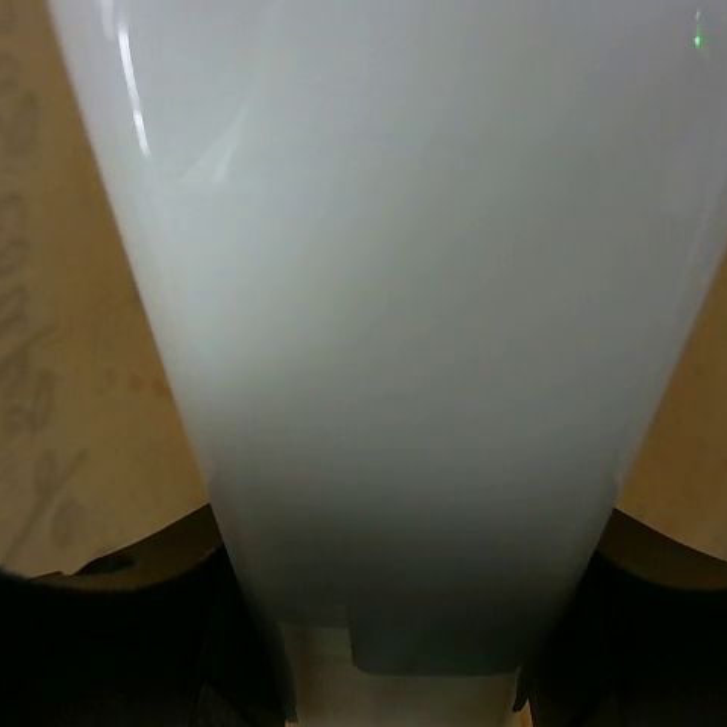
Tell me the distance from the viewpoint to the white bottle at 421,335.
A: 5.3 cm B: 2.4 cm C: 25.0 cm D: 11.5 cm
A
